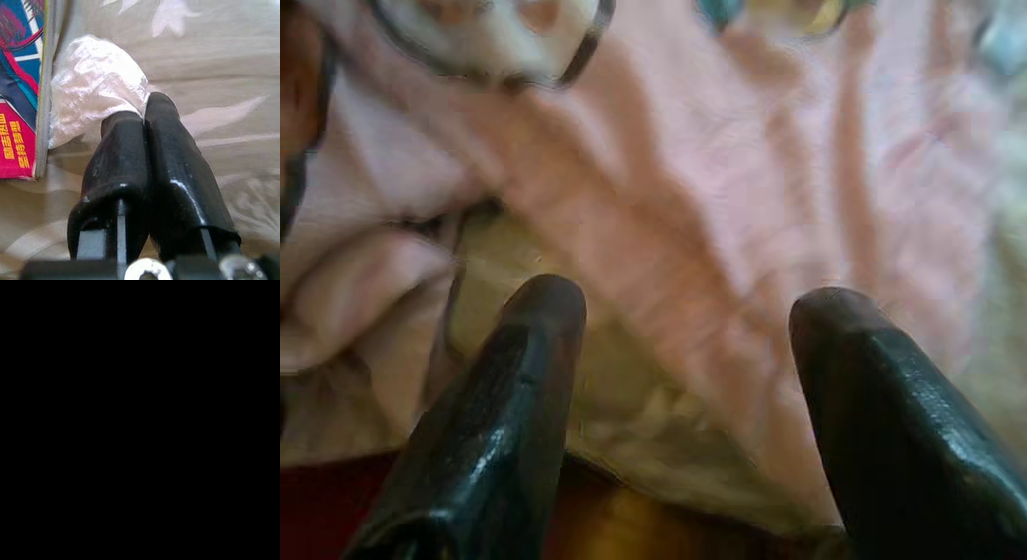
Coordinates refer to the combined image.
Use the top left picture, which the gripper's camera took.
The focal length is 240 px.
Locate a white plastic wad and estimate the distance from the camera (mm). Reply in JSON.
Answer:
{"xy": [94, 81], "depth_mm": 99}

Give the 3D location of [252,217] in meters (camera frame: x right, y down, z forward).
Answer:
(0.058, 0.040, 0.121)

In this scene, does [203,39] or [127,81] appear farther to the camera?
[203,39]

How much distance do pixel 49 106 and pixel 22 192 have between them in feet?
0.175

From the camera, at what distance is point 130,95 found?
99mm

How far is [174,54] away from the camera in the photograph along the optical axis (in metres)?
0.123

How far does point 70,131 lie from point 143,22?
7.2 cm

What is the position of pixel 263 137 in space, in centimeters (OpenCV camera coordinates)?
(6.3, -0.1, 11.9)

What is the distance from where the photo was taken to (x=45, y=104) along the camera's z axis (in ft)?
0.373

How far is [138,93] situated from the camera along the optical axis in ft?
0.333

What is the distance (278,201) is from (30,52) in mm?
150

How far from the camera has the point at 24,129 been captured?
0.119 metres

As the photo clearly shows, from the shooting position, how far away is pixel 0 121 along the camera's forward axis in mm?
122

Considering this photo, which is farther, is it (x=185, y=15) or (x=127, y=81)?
(x=185, y=15)

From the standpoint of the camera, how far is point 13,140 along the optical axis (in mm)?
121

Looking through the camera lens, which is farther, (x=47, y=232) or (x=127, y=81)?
(x=47, y=232)

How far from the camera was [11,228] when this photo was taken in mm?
135

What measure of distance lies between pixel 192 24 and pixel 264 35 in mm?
38
